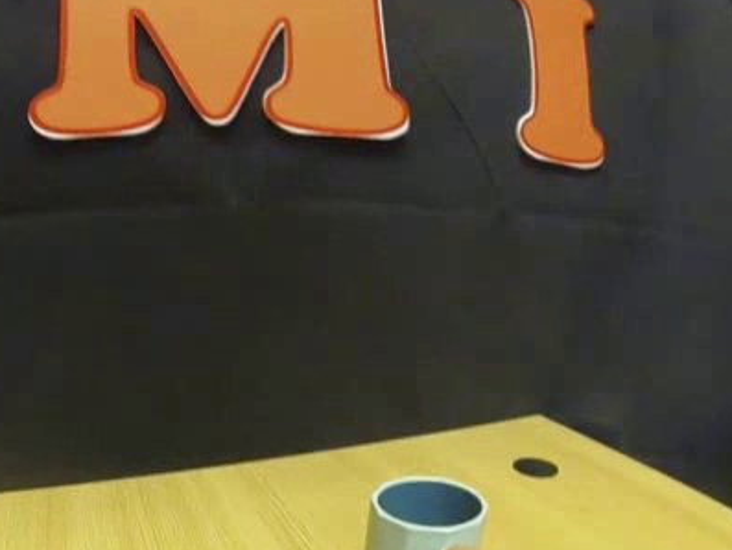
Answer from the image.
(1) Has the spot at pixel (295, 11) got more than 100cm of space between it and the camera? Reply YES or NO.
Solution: NO
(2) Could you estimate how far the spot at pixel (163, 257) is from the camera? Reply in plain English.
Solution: Seen from the camera, the spot at pixel (163, 257) lies at a depth of 55.3cm.
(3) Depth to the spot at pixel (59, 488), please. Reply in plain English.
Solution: Looking through the camera, the spot at pixel (59, 488) is about 47.5cm away.
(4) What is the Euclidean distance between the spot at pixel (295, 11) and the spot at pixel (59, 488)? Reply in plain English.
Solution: The spot at pixel (59, 488) lies at a distance from the spot at pixel (295, 11) of about 62.9cm.
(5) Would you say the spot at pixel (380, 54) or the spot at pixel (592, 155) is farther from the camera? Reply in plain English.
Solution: Of the spot at pixel (380, 54) and the spot at pixel (592, 155), the more remote from the camera is the spot at pixel (592, 155).
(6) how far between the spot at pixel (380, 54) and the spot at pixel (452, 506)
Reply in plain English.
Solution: distance from the spot at pixel (380, 54) to the spot at pixel (452, 506) is roughly 52.3cm
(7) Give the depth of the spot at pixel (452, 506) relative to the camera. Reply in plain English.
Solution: The z-distance from the camera to the spot at pixel (452, 506) is 35.3cm.
